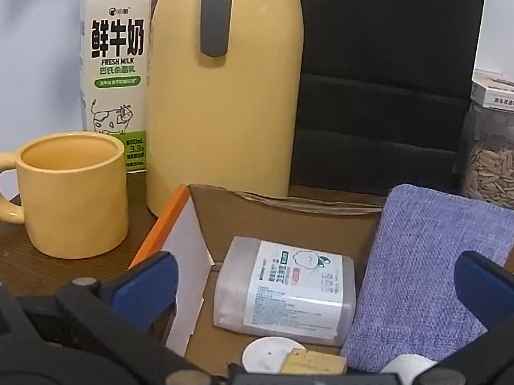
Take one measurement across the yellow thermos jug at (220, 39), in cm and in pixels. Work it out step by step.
Real span ~ 12.9 cm
Opposite edges: (151, 35), (302, 45)
Span in the image = sqrt((302 - 151)**2 + (45 - 35)**2) = 151 px
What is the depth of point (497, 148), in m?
0.475
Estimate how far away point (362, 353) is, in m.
0.228
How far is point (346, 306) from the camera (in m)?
0.241
